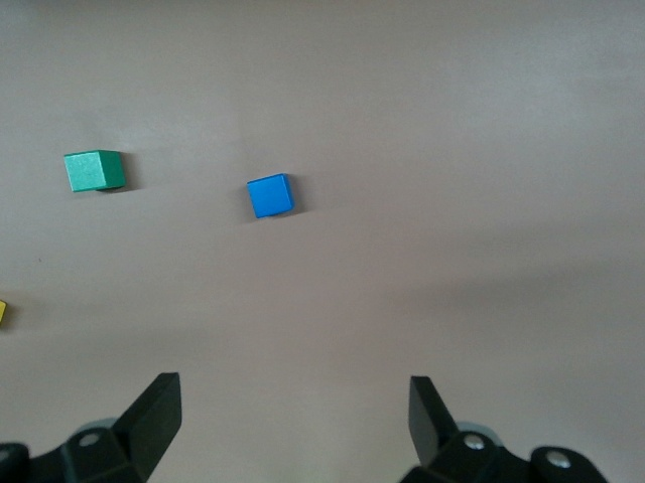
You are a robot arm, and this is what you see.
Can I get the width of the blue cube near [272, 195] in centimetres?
5.4 centimetres

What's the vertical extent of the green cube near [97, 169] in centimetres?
5.2 centimetres

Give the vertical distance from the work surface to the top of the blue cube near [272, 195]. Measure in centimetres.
4.8 centimetres

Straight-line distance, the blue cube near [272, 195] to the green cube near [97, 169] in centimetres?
23.3 centimetres

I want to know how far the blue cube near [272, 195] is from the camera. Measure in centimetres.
51.3 centimetres

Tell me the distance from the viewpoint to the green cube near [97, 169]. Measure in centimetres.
50.8 centimetres

